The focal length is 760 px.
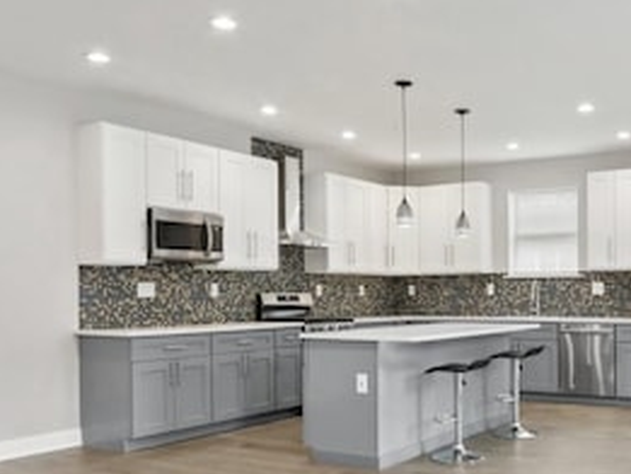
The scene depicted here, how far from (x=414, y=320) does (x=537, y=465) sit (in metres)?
4.29

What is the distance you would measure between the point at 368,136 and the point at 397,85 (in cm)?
195

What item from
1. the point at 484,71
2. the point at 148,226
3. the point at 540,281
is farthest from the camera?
the point at 540,281

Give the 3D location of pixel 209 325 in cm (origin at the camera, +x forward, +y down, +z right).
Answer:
(719, 82, -90)

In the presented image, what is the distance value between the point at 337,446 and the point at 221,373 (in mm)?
1723

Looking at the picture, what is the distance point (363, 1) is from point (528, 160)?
4974 mm

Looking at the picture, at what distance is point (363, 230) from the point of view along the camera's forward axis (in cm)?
882

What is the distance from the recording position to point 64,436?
6.23 meters

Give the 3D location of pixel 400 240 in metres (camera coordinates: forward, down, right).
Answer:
(9.15, 0.05, 1.05)

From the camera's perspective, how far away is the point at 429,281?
9550mm

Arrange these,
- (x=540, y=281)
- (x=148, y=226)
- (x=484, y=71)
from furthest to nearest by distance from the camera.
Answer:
(x=540, y=281)
(x=148, y=226)
(x=484, y=71)

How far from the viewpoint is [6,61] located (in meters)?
5.83

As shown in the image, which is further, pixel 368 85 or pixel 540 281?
pixel 540 281

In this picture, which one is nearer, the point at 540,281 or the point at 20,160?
the point at 20,160

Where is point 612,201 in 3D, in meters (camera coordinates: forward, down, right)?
(7.79, -0.39, 3.21)

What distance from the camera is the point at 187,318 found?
719 cm

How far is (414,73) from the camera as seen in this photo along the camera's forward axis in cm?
558

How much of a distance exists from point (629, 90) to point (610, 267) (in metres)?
2.65

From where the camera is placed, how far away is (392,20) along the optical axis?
14.9 ft

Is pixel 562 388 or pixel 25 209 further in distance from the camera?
pixel 562 388

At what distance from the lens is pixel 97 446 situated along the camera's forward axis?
621 centimetres

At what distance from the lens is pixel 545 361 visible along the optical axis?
7796 mm

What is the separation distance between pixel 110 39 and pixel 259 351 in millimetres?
2987
